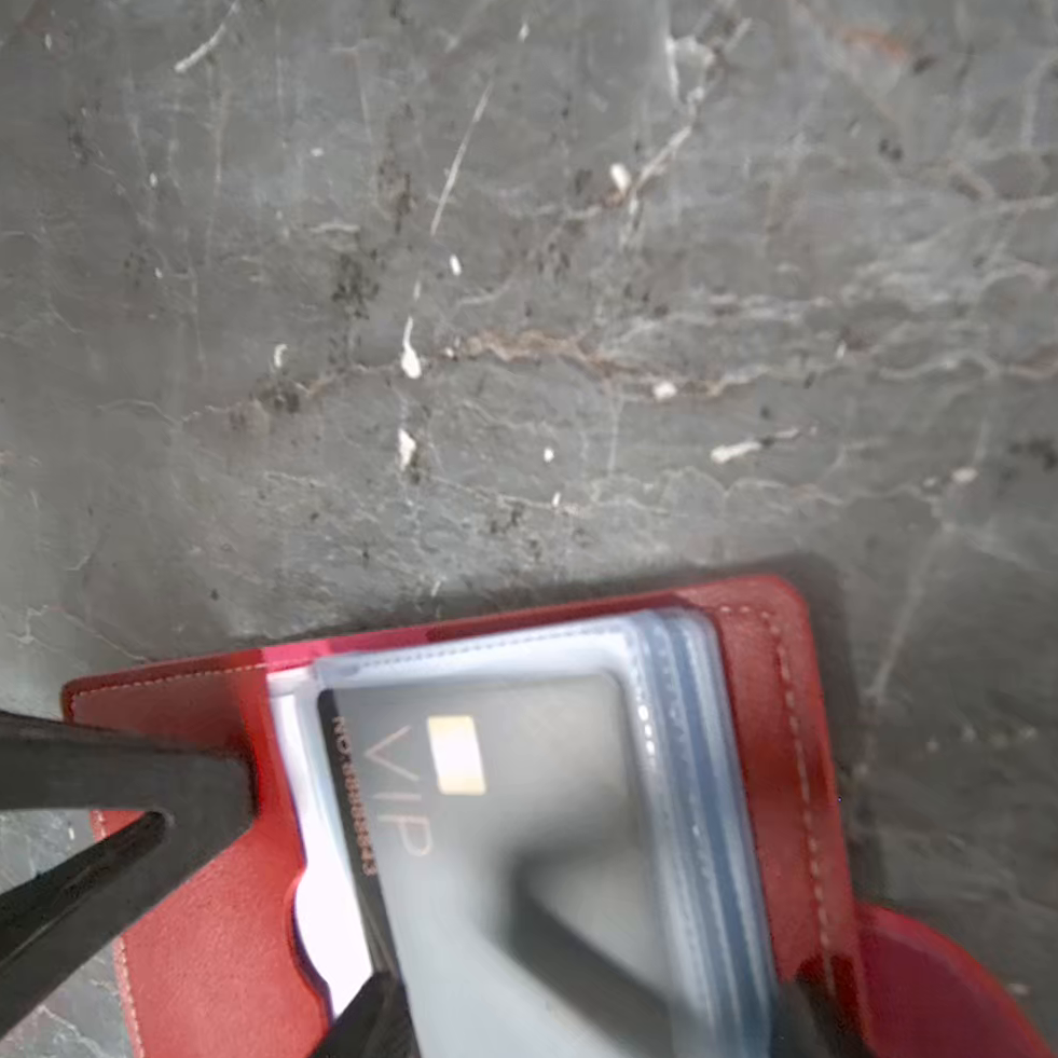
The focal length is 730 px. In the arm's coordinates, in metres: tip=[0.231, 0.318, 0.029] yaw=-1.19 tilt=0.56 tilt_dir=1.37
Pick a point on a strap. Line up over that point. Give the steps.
Strap: at (1002, 1024)
Going straight down, the gripper lands at: (609, 980)
Error right in the picture ~ 0.046 m
Error up in the picture ~ 0.003 m
Picture right, in the arm's axes = (cos(yaw), sin(yaw)) = (cos(-1.19), sin(-1.19)) = (0.372, -0.928)
Picture up, in the arm's axes = (-sin(yaw), cos(yaw)) = (0.928, 0.372)
Move = error right * picture right + error up * picture up = 0.046 * (0.372, -0.928) + 0.003 * (0.928, 0.372) = (0.020, -0.042) m
Goal = tip + move = (0.231, 0.318) + (0.020, -0.042) = (0.251, 0.276) m
Length of the move = sqrt(0.020**2 + (-0.042)**2) = 0.047 m
Lined up before moving (within 0.02 m)? 0.047 >= 0.02, so no
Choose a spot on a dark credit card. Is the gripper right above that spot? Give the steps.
Dark credit card: at (497, 846)
Going straight down, the gripper lands at: (609, 980)
Error right in the picture ~ -0.018 m
Error up in the picture ~ 0.015 m
Picture right, in the arm's axes = (cos(yaw), sin(yaw)) = (cos(-1.19), sin(-1.19)) = (0.372, -0.928)
Picture up, in the arm's axes = (-sin(yaw), cos(yaw)) = (0.928, 0.372)
Move = error right * picture right + error up * picture up = -0.018 * (0.372, -0.928) + 0.015 * (0.928, 0.372) = (0.007, 0.022) m
Goal = tip + move = (0.231, 0.318) + (0.007, 0.022) = (0.238, 0.340) m
Length of the move = sqrt(0.007**2 + 0.022**2) = 0.023 m
Lined up (within 0.02 m)? 0.023 >= 0.02, so no
